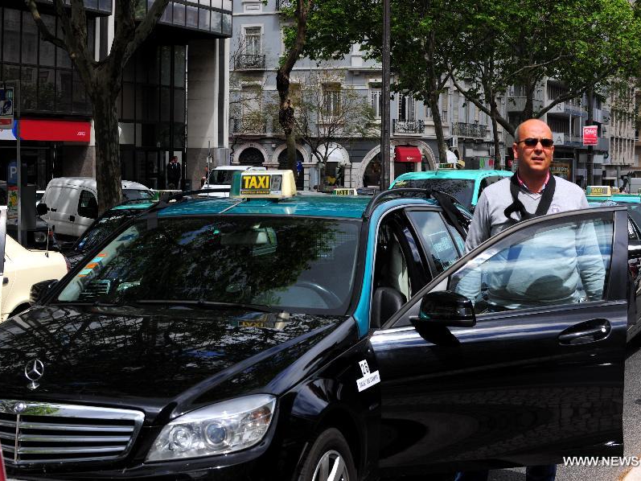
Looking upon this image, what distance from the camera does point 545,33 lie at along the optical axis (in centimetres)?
3894

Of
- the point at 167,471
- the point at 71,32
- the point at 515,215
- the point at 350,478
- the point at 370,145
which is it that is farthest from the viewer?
the point at 370,145

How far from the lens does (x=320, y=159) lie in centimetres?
6041

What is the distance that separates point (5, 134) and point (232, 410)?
26892 mm

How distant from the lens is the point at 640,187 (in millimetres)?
70729

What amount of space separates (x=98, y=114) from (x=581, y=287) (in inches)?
472

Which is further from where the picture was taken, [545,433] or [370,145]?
[370,145]

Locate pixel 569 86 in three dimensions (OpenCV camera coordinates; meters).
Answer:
(10.04, -6.20, 43.87)

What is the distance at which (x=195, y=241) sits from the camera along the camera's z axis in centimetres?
535

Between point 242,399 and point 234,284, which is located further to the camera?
point 234,284

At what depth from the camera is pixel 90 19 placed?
39.9 metres

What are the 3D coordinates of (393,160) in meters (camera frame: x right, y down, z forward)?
(4.22, -4.61, 62.86)

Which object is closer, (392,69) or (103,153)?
(103,153)

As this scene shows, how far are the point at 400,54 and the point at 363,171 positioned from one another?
25.5 meters

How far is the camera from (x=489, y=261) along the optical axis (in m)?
4.77

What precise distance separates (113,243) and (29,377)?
1726 millimetres

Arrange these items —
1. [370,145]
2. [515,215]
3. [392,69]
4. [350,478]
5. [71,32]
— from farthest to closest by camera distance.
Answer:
1. [370,145]
2. [392,69]
3. [71,32]
4. [515,215]
5. [350,478]

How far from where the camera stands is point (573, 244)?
4.74 metres

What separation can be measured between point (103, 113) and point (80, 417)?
40.6 feet

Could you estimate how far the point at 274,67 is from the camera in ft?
209

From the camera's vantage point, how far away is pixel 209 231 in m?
5.40

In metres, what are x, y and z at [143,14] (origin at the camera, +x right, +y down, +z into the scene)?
(-6.51, -8.34, 40.18)

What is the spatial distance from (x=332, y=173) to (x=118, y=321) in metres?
56.6
